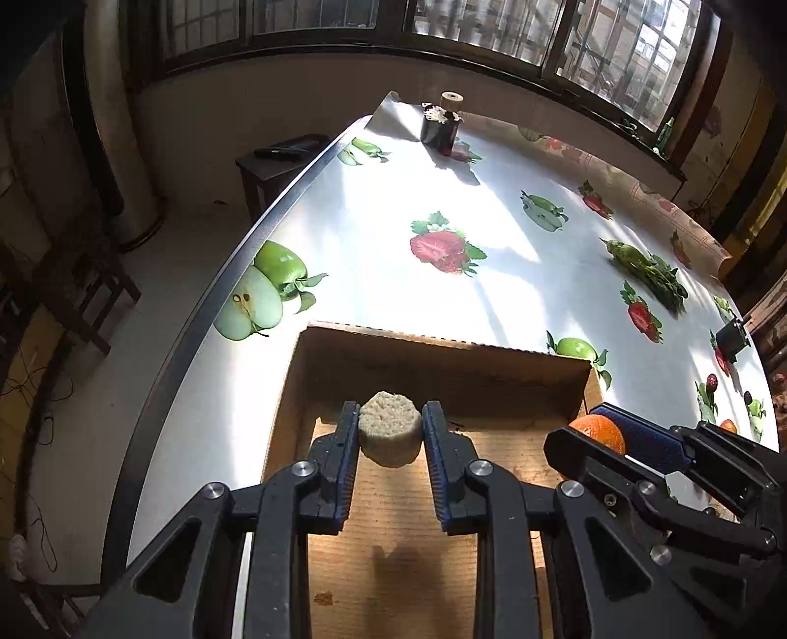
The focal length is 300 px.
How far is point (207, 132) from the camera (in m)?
0.984
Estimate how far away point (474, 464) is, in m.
0.075
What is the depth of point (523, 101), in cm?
75.6
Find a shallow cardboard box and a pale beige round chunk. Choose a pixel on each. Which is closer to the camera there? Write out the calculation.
Shallow cardboard box: pixel (392, 575), depth ≈ 12.8 cm
Pale beige round chunk: pixel (389, 424), depth ≈ 10.6 cm
Depths: 10.6 < 12.8
Closer to the camera: pale beige round chunk
